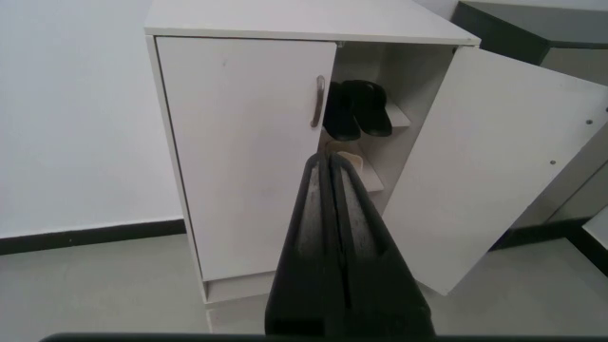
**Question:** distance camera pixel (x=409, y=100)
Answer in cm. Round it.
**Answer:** Depth: 66 cm.

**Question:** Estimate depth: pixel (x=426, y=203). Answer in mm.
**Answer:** That's 693 mm.

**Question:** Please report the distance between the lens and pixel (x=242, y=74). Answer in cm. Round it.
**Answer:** 42 cm or so.

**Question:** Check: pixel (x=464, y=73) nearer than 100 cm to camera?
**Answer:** yes

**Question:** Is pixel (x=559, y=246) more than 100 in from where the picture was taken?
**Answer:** no

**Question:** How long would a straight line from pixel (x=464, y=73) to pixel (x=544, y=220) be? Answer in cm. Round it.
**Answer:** Best guess: 90 cm.

